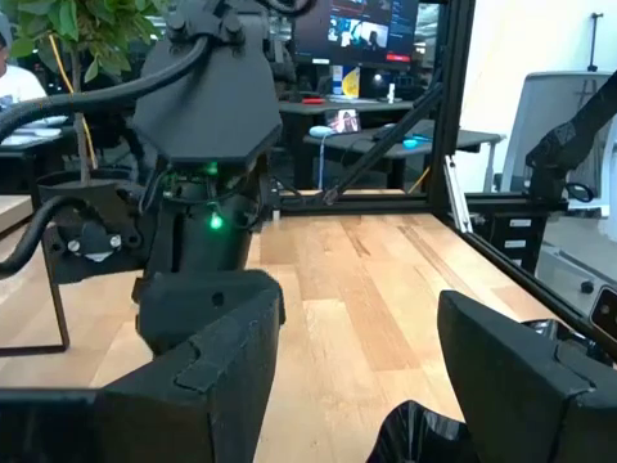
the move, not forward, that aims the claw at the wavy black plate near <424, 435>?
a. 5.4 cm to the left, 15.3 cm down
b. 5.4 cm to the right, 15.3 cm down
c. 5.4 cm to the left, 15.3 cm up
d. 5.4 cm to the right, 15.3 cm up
b
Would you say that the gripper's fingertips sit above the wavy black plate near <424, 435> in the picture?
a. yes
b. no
a
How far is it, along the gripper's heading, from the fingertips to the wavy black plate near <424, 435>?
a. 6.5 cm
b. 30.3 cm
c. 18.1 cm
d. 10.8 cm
d
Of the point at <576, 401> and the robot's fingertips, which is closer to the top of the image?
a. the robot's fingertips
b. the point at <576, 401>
a
